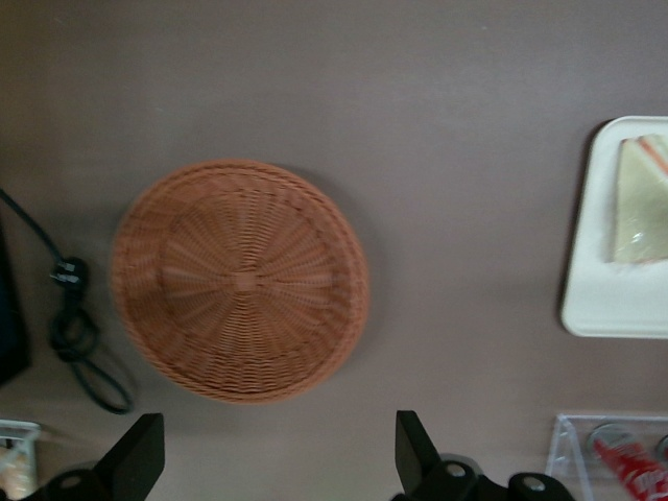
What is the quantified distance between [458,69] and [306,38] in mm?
171

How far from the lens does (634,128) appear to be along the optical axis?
454 mm

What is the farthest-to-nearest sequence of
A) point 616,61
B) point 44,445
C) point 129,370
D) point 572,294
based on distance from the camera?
point 44,445, point 129,370, point 572,294, point 616,61

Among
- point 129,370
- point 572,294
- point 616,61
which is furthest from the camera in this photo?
point 129,370

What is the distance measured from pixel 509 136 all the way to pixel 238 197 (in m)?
0.32

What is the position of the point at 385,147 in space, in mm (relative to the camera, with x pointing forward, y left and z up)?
(468, -57, 125)

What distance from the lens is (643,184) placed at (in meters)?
0.47

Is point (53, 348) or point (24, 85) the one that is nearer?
point (24, 85)

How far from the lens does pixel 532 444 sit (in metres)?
0.57

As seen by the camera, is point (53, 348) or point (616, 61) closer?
point (616, 61)

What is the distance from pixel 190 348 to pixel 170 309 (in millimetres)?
55

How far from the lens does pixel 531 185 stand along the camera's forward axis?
47.6 centimetres

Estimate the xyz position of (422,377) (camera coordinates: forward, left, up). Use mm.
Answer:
(543, -115, -164)

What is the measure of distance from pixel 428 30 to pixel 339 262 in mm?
272

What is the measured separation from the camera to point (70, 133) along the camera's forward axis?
47.1 centimetres

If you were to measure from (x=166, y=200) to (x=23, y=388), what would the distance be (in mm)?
368

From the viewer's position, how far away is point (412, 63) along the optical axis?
0.45 metres

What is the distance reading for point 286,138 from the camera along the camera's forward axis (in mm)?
467

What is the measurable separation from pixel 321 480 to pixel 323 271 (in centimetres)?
32.6

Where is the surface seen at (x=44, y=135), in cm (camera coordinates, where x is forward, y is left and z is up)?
(47.2, 34.3, 14.1)

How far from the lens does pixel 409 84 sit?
1.477 ft

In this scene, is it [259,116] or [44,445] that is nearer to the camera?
[259,116]

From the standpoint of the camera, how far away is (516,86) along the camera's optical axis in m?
0.45
